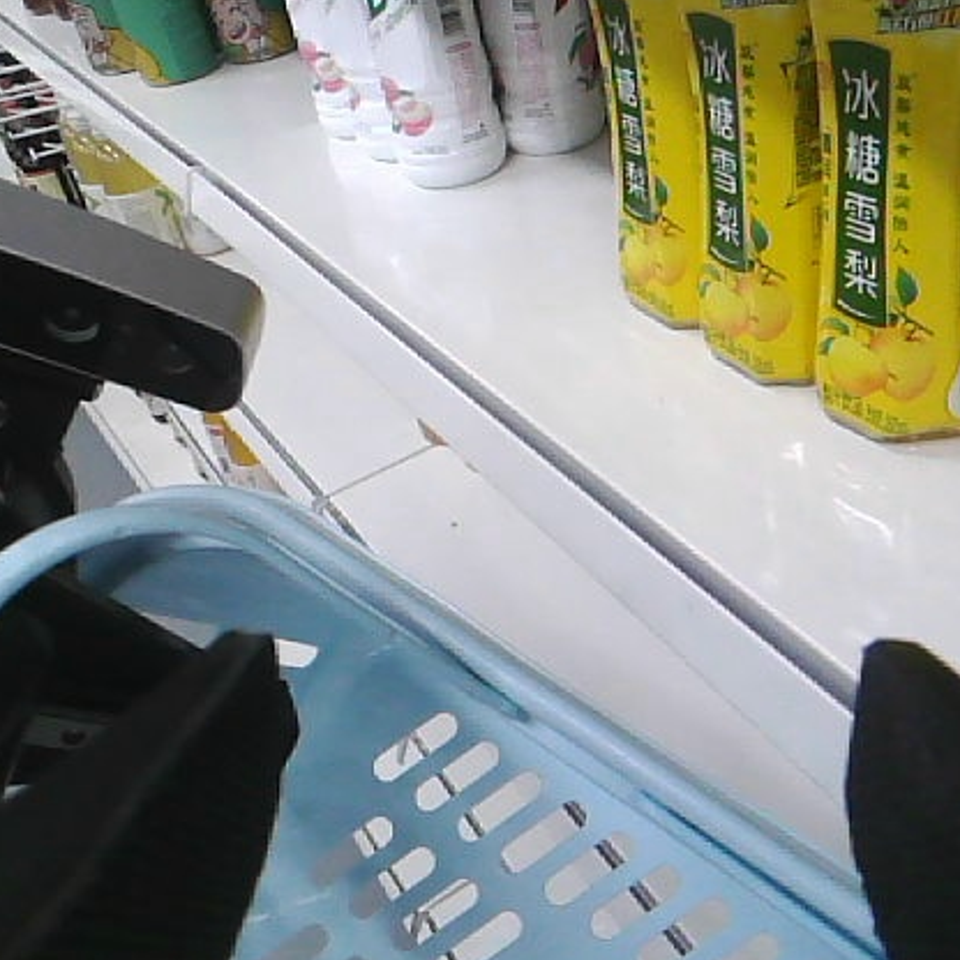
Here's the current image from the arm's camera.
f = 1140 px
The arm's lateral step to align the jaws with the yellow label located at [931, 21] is 0.095 metres to the right.
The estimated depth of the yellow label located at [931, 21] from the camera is 0.299 metres.
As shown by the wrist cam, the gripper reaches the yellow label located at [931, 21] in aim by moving up.
